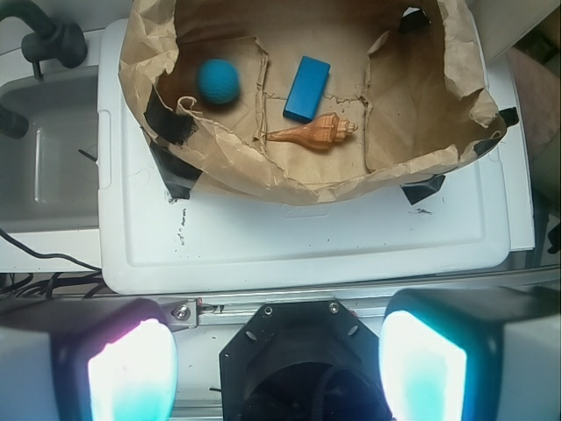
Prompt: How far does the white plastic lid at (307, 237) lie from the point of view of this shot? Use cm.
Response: 28.4 centimeters

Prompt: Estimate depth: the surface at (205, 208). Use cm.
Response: 28.9 centimeters

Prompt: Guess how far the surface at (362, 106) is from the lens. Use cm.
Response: 29.4 centimeters

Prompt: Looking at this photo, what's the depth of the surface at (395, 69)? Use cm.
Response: 29.1 centimeters

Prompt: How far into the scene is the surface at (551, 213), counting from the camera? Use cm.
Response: 28.3 centimeters

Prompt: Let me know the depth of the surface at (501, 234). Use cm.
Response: 27.8 centimeters

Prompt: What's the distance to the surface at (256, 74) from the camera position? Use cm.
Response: 29.3 centimeters

